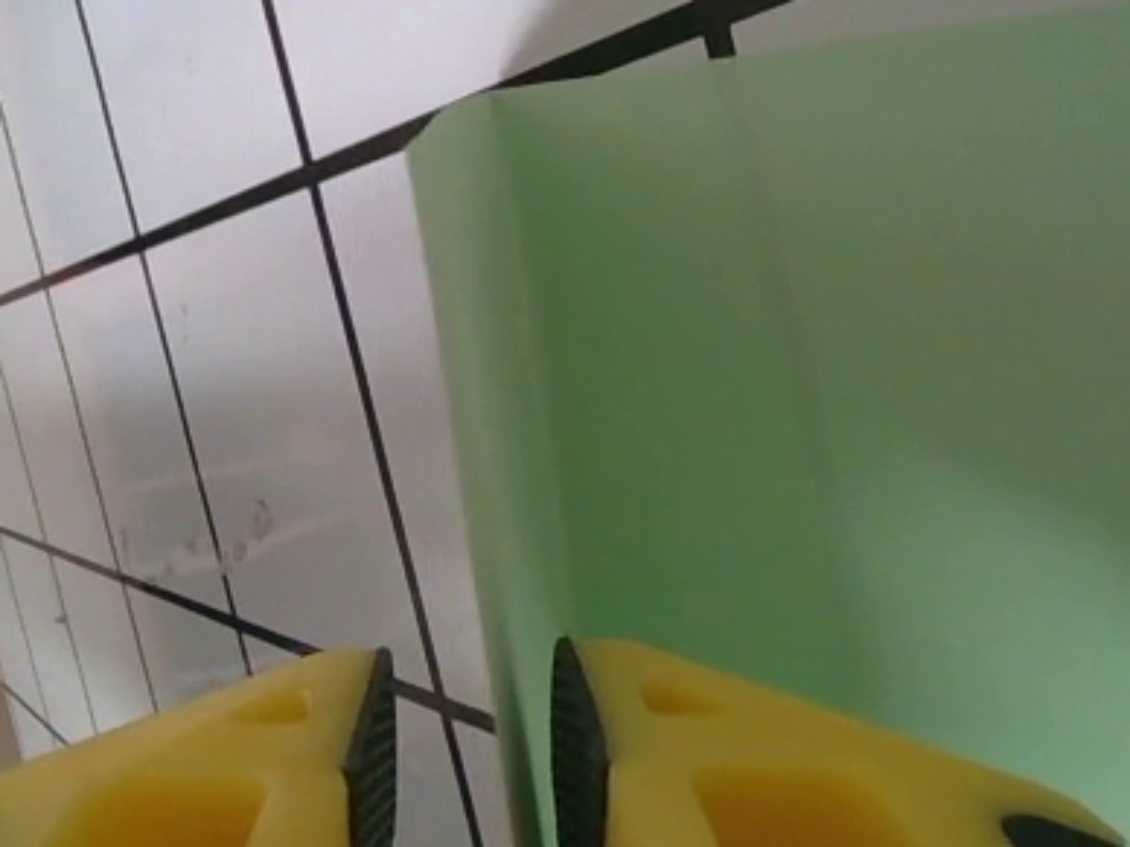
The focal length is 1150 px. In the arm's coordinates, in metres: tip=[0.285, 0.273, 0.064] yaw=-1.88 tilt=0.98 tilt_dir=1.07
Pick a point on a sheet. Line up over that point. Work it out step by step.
Sheet: pixel (915, 440)
Spot straight below the gripper: (850, 527)
Error right in the image ≈ 0.006 m
Error up in the image ≈ 0.012 m
Image right, in the arm's axes = (cos(yaw), sin(yaw)) = (cos(-1.88), sin(-1.88)) = (-0.304, -0.953)
Image up, in the arm's axes = (-sin(yaw), cos(yaw)) = (0.953, -0.304)
Move = error right * image right + error up * image up = 0.006 * (-0.304, -0.953) + 0.012 * (0.953, -0.304) = (0.010, -0.009) m
New position = tip + move = (0.285, 0.273) + (0.010, -0.009) = (0.295, 0.264) m
Length of the move = sqrt(0.010^2 + (-0.009)^2) = 0.013 m
Lined up to begin with (within 0.02 m)? 0.013 < 0.02, so yes
